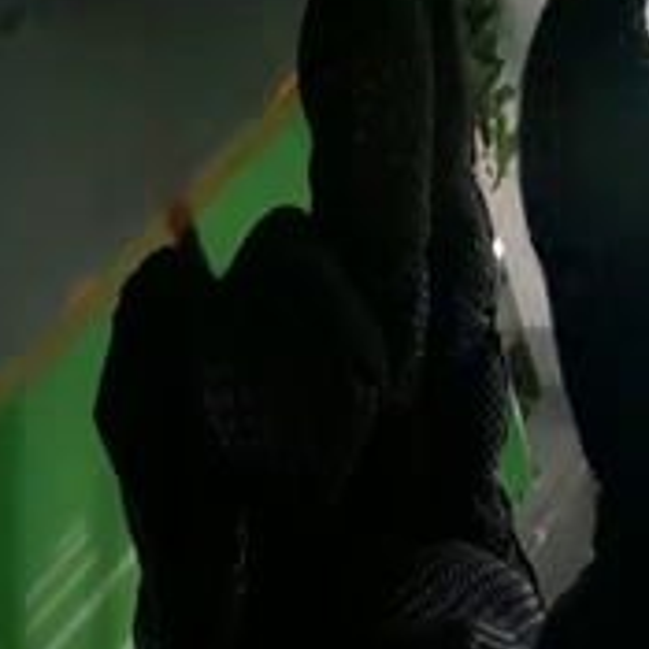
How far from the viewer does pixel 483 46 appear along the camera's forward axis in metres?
2.72

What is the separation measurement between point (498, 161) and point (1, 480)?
9.196ft

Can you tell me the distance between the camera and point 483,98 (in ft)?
9.02

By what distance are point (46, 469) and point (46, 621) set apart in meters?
0.25

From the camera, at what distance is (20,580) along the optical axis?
1.20 metres

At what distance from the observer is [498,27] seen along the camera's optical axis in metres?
2.74

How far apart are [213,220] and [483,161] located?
223.0 cm

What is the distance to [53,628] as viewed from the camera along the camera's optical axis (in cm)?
122.5

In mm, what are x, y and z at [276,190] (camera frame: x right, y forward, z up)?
(-154, 1330, 240)

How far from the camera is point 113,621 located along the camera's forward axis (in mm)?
1249

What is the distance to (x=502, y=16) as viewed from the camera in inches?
106.48

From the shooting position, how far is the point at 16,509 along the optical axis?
1.19 meters

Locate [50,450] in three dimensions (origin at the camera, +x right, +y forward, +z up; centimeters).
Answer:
(-77.7, 119.1, -20.0)

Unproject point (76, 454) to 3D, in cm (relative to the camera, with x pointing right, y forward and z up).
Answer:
(-71.1, 120.4, -20.8)

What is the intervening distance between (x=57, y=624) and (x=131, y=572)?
0.704 ft

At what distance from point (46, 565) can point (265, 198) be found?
2.859ft

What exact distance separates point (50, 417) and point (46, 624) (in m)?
0.34

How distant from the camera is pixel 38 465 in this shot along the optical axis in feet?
3.90
